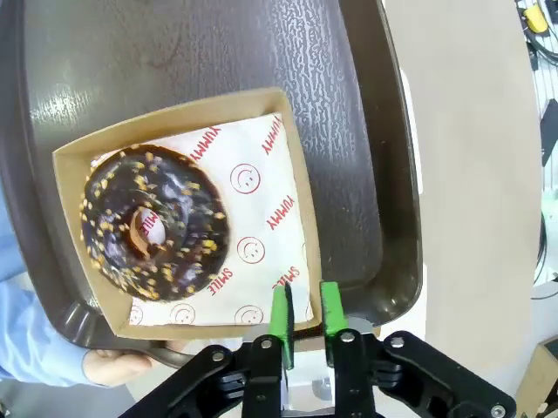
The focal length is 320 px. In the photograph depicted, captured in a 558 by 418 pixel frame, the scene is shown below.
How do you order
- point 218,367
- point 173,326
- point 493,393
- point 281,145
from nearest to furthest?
point 493,393, point 218,367, point 281,145, point 173,326

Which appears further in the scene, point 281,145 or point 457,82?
point 457,82

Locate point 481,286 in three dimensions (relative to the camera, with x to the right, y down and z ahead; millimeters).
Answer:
(334, 121, 434)

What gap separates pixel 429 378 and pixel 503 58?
47.9 centimetres

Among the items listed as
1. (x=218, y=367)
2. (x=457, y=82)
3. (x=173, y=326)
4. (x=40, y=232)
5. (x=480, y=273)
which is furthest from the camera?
(x=480, y=273)

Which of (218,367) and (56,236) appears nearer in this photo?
(218,367)

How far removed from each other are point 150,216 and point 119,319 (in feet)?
0.28

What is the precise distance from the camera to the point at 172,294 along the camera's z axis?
6.44 inches

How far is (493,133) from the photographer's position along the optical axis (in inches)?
14.68

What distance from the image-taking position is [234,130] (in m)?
0.15

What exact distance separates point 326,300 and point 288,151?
2.76 inches

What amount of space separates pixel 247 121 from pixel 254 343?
0.329ft

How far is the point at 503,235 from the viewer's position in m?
0.41

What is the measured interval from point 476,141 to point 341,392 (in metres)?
0.43

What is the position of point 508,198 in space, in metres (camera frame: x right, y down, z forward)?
(0.355, -0.022, 0.397)

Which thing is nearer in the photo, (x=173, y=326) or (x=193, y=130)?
(x=193, y=130)

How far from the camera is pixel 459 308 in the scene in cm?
44.4

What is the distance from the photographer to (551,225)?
0.51 meters

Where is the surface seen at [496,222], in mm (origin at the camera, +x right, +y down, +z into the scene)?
(336, 15, 406)

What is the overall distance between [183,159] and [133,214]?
0.04 meters

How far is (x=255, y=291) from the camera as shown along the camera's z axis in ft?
0.54

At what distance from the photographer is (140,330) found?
189 mm

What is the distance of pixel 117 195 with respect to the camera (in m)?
0.15
